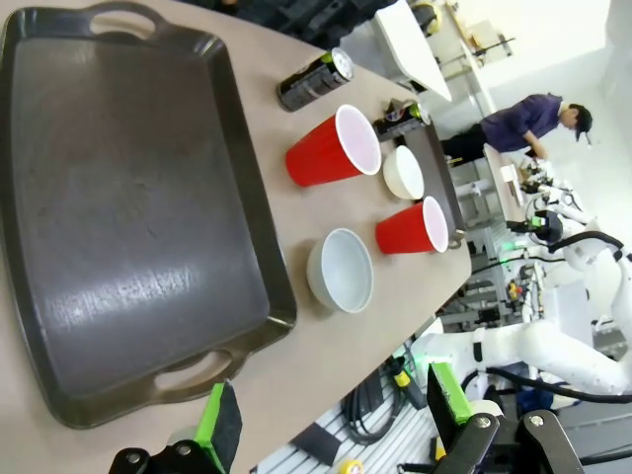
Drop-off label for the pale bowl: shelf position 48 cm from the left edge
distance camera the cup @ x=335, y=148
420 mm.
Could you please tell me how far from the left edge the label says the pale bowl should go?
The label says it should go 48 cm from the left edge.
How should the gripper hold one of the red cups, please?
Grip it gently around the sides so that its thin wall isn't crushed.
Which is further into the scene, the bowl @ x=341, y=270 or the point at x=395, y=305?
The point at x=395, y=305.
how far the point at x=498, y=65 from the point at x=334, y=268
3436 mm.
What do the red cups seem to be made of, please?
Plastic
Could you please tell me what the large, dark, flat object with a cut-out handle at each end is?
A serving tray
